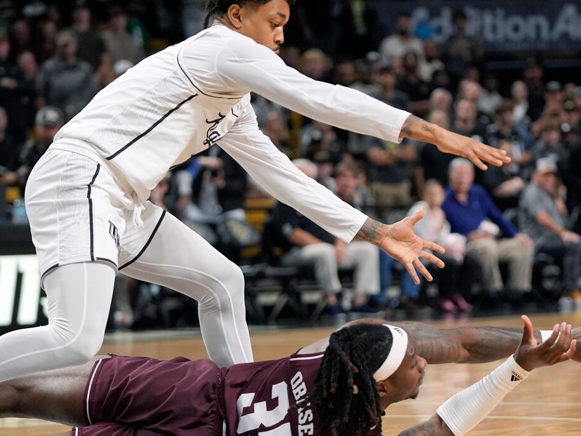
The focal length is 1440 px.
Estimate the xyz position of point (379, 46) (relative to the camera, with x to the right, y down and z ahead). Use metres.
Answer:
(1.32, -2.54, 21.34)

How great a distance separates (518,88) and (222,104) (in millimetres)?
14580

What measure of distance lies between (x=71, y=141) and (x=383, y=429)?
2.37 m

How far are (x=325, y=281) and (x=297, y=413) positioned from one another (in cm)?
1003

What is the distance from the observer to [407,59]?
19719mm

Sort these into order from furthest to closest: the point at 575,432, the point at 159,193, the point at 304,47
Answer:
the point at 304,47 → the point at 159,193 → the point at 575,432

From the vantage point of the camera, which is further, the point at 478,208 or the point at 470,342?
the point at 478,208

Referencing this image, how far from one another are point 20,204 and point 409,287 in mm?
4425

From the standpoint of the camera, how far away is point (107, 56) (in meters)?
16.8

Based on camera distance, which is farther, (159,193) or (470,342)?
(159,193)

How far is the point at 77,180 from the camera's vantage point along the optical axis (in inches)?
215

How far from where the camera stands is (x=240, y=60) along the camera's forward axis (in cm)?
543

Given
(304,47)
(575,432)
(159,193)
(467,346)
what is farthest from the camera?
(304,47)

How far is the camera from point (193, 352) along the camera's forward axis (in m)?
11.6

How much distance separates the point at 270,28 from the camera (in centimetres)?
574

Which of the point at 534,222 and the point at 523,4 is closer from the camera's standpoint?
the point at 534,222

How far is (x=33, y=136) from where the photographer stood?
17.1 meters

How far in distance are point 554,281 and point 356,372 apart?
1338 cm

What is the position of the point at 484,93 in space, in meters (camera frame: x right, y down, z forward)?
(2.75, -1.76, 20.40)

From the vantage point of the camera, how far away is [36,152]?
48.6 feet

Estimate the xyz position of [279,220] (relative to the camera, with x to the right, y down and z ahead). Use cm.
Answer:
(-11, 3, 1508)

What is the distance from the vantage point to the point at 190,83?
5.57 metres

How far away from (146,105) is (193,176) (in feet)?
33.1
